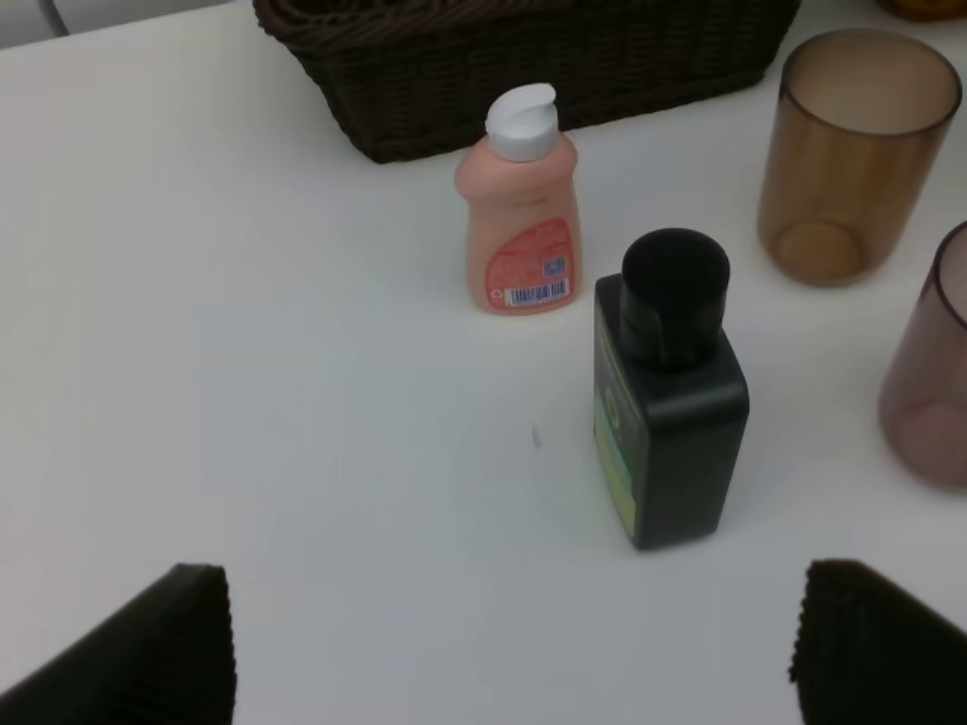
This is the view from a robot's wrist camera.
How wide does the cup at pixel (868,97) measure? 6.5cm
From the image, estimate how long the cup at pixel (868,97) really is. 11.4cm
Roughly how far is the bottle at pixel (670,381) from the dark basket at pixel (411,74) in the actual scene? 25.0cm
